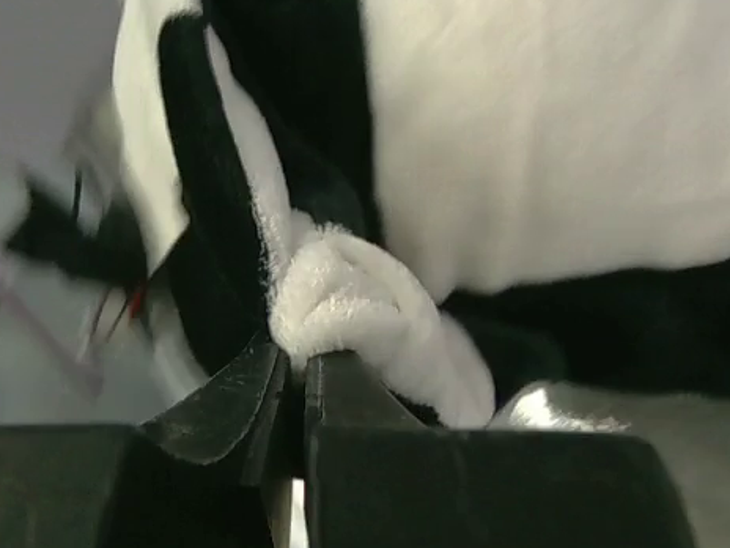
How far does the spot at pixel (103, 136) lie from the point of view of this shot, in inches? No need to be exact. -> about 28 in
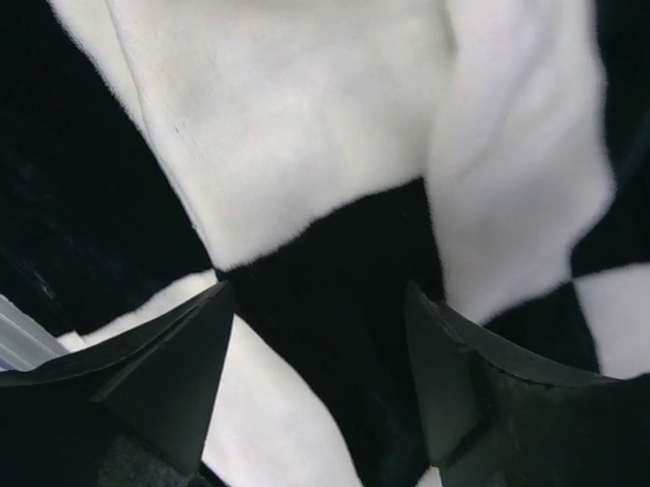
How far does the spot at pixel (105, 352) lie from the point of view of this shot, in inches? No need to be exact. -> about 3 in
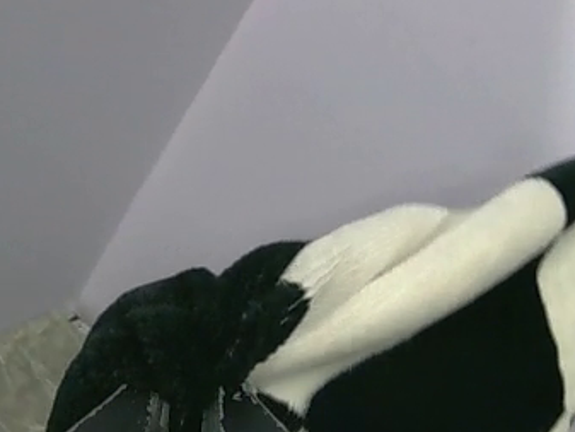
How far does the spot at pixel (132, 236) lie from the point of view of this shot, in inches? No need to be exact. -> about 41 in
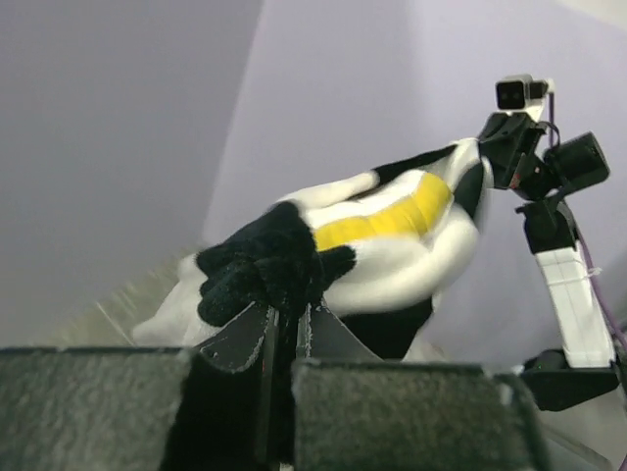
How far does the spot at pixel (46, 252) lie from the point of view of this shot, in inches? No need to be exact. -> about 26 in
